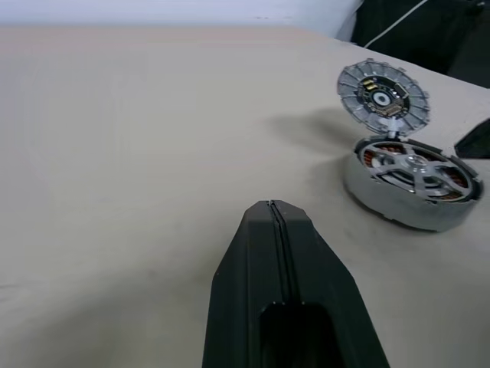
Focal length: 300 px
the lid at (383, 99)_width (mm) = 83
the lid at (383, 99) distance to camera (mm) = 267
